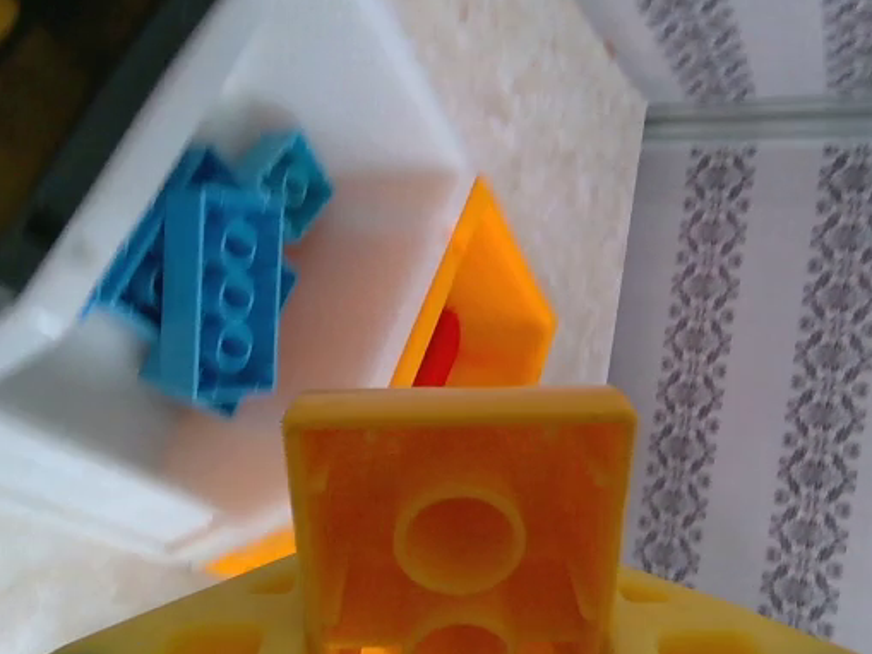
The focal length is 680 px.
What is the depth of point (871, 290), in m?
0.652
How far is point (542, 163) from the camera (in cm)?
50.9
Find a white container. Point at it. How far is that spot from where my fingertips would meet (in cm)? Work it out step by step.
Where the fingertips would meet: at (460, 592), depth: about 9.4 cm
White container: at (285, 40), depth: about 23.1 cm
Forward = object depth - fingertip depth = 23.1 - 9.4 = 13.7 cm
Right of the fingertips: about -5.9 cm
Down from the fingertips: about -14.0 cm
Distance = sqrt(forward^2 + right^2 + down^2) = sqrt(13.7^2 + (-5.9)^2 + (-14.0)^2) = 20.5 cm
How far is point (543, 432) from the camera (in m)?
0.064
